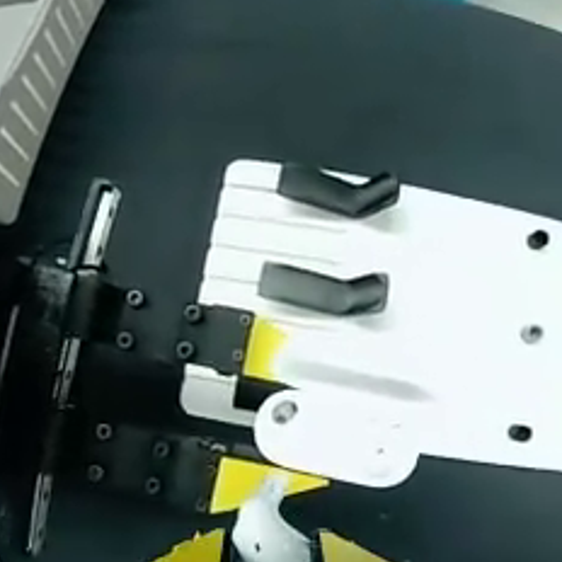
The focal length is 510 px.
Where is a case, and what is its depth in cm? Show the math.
Location: (337, 439)
Edge pixels: (257, 418), (417, 458)
Apparent size = √((417 - 257)² + (458 - 418)²) = 165 px
True size ≈ 5.0 cm
Distance from the camera = focal length · true size / apparent size = 510 · 5.0 / 165 = 15.5 cm
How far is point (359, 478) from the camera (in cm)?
14.7
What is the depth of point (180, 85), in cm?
32.8
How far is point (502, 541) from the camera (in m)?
0.28
